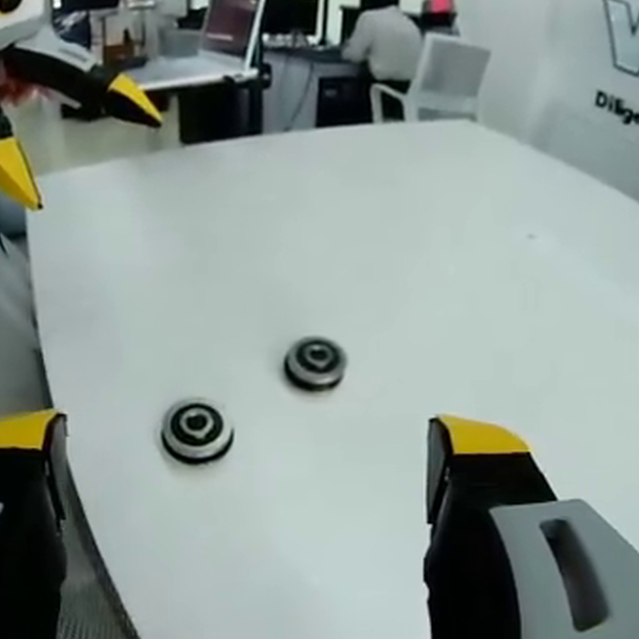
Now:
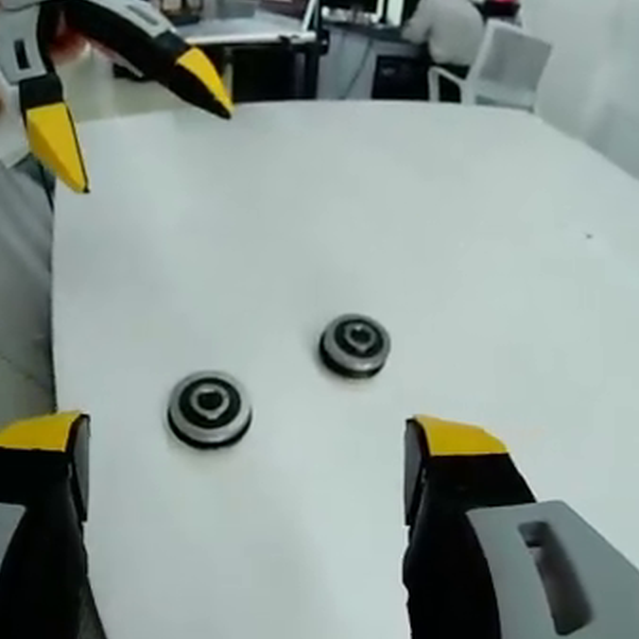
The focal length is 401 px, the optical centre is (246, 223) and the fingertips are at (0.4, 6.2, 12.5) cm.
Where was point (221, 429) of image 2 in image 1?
[208, 446]
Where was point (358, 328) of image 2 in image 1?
[316, 348]
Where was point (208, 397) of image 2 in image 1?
[195, 420]
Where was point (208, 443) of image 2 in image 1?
[199, 458]
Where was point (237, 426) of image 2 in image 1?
[221, 442]
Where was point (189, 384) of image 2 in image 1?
[178, 410]
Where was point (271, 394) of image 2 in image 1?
[247, 412]
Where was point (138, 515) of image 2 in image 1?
[147, 525]
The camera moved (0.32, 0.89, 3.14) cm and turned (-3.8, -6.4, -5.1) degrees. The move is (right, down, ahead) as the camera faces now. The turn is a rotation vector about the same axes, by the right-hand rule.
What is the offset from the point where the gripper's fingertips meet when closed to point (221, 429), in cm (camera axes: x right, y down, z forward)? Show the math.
Same point in image 1: (208, 446)
Lens distortion: too large to triangulate
Depth ≈ 17.4 cm
Right of the camera ≈ -1.2 cm
Down from the camera ≈ 9.9 cm
Offset = (right, down, depth) − fingertips = (-1.2, 9.9, 17.4) − (0.4, 6.2, 12.5) = (-1.6, 3.7, 4.9) cm
Would the fingertips close on that exact spot? no
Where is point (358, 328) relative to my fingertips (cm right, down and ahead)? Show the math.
Same point in image 1: (316, 348)
Lens distortion: small
Corrected for the turn = (316, 348) rotated by (3.8, 6.4, 5.1) degrees = (351, 330)
Parallax in x = 351 − 358 = -7 px, too small to triangulate
Depth ≈ 23.1 cm
Right of the camera ≈ 6.8 cm
Down from the camera ≈ 6.3 cm
Offset = (right, down, depth) − fingertips = (6.8, 6.3, 23.1) − (0.4, 6.2, 12.5) = (6.4, 0.1, 10.6) cm
Would the fingertips close on that exact spot? no
